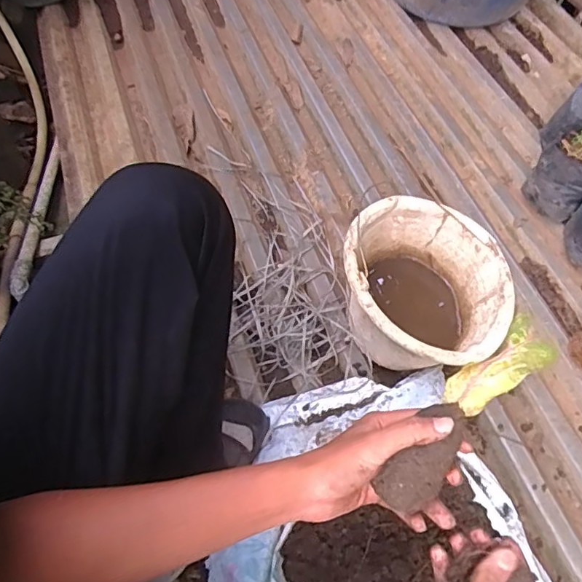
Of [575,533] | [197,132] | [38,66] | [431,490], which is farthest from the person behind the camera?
[38,66]

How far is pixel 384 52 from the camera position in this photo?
4.008 ft

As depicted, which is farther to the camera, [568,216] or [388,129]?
[388,129]

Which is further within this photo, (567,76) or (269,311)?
(567,76)

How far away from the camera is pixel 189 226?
0.418 meters

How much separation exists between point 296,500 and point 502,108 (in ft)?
3.391

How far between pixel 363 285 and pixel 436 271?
209 mm

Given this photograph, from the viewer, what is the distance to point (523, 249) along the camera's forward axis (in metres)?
0.956

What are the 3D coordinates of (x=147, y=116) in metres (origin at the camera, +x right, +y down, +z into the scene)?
(-0.298, -0.366, 1.072)

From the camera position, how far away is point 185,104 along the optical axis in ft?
3.591

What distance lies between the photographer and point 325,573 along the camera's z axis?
628mm

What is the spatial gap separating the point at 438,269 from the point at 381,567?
0.430m

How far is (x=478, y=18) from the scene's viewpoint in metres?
1.223

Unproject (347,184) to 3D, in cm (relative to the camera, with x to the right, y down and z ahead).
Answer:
(11.4, -21.6, 103.9)

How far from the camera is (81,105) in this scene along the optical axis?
3.497ft

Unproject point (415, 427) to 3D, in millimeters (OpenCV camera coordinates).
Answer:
(95, 103, 405)

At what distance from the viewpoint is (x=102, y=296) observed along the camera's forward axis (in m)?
0.425

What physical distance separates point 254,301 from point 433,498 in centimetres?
48.3

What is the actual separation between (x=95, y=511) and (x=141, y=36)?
1126 mm

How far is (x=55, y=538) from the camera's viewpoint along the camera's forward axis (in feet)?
1.293

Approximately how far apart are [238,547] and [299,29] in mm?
1124

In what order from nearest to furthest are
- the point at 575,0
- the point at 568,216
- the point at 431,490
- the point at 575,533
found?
the point at 431,490 → the point at 575,533 → the point at 568,216 → the point at 575,0

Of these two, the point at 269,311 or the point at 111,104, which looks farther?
the point at 111,104
